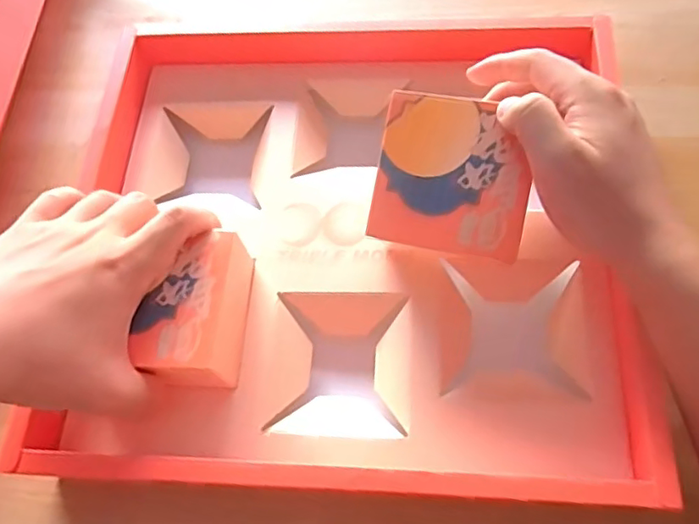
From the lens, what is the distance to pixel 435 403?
13.54 inches

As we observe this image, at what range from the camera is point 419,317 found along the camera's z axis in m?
0.365

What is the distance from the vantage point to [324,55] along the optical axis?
461 millimetres

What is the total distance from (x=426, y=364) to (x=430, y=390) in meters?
0.016

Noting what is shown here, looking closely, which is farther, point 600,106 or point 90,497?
point 90,497

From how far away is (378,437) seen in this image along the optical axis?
34.3 centimetres

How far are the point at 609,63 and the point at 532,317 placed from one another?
18.6 cm

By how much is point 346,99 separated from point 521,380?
0.250 metres

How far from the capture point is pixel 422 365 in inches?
13.89

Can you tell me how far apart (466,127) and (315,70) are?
0.608ft

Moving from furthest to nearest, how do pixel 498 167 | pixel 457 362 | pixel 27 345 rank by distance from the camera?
pixel 457 362 → pixel 498 167 → pixel 27 345

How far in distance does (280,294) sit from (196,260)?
0.205 ft

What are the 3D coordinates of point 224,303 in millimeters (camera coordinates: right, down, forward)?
(-72, 24, 340)

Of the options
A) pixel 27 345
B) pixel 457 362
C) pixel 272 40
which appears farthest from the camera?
pixel 272 40

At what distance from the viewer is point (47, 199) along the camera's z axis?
356 millimetres

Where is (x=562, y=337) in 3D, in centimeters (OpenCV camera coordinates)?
(13.3, 4.7, 36.2)

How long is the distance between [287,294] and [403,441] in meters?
0.120

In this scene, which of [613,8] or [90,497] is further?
[613,8]

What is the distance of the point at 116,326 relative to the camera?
1.040 ft

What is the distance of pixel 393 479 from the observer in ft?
1.053

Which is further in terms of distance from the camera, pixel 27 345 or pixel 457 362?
pixel 457 362

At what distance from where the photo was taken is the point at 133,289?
0.324 meters

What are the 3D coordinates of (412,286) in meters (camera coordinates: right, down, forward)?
(0.040, 0.016, 0.373)
